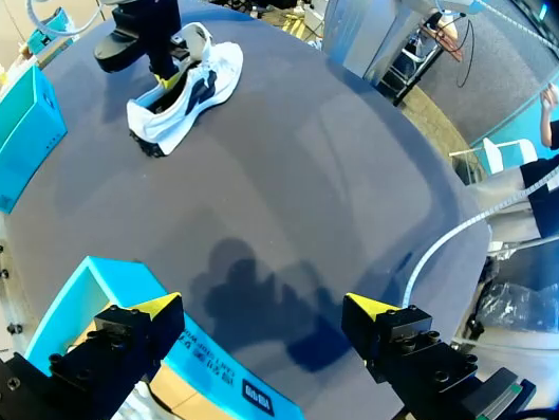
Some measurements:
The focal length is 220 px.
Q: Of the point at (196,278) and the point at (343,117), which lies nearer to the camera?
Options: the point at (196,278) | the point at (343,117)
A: the point at (196,278)
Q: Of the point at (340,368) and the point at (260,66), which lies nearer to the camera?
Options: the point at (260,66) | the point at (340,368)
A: the point at (340,368)
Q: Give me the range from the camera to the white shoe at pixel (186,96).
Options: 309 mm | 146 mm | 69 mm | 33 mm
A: 309 mm
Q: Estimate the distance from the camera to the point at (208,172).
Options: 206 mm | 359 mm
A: 359 mm
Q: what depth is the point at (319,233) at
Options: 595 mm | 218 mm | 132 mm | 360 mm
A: 360 mm
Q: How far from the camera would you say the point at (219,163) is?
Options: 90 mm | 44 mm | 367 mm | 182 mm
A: 367 mm
